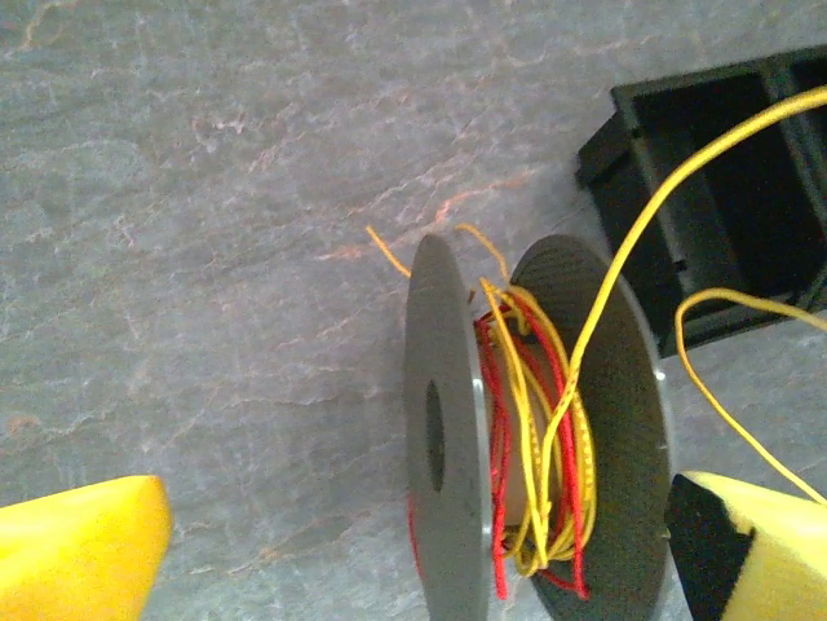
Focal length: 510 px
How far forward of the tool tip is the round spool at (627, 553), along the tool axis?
about 6.3 cm
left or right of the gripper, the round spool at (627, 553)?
right
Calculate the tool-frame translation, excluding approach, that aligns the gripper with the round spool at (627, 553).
right: 8.0 cm, then down: 9.2 cm
